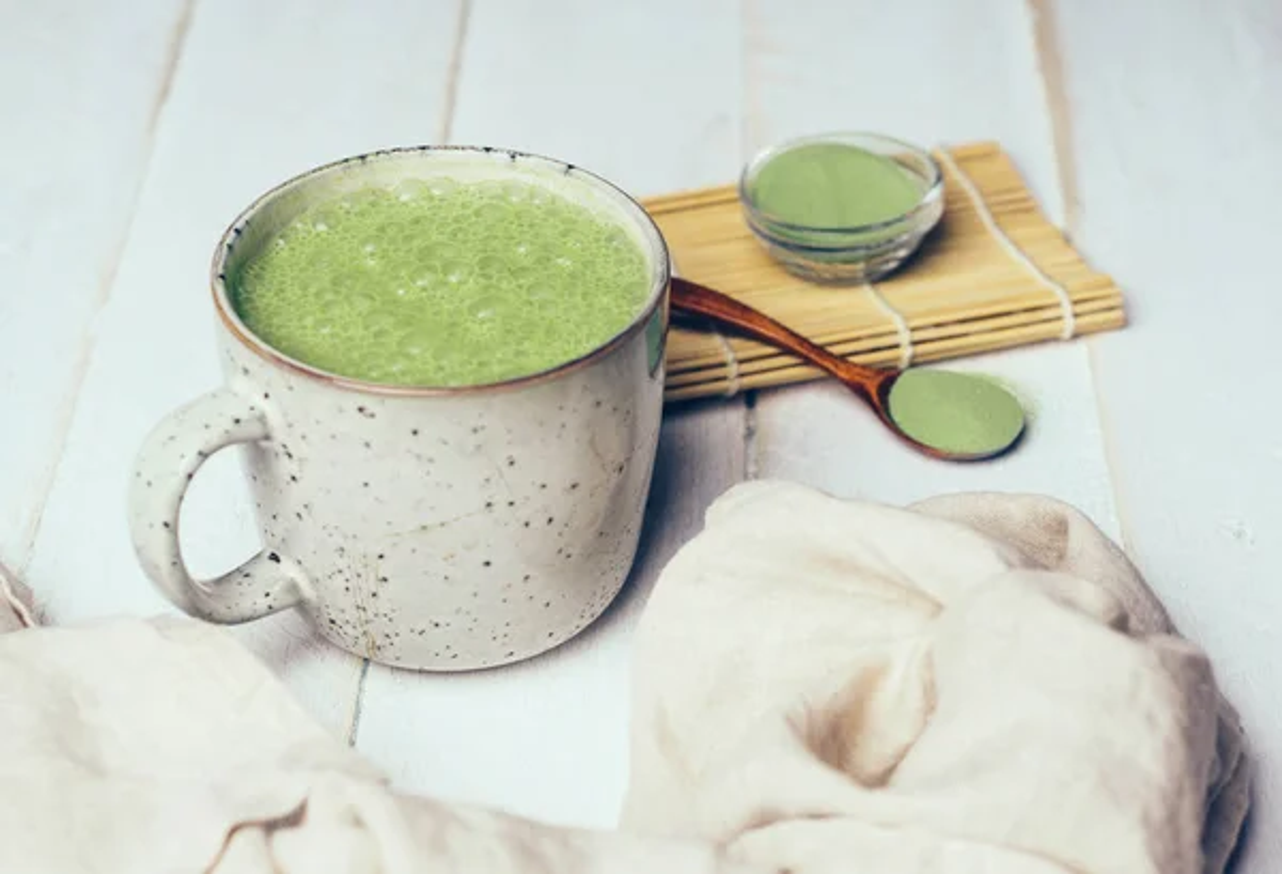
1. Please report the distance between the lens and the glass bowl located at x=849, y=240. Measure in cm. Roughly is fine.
Estimated at 72 cm.
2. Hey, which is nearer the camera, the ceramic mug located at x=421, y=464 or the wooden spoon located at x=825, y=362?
It's the ceramic mug.
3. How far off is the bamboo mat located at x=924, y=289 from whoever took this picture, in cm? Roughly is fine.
Looks like 73 cm.
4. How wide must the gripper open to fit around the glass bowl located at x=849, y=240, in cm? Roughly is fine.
My estimate is 5 cm.
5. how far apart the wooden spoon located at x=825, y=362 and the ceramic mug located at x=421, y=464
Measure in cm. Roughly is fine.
About 17 cm apart.
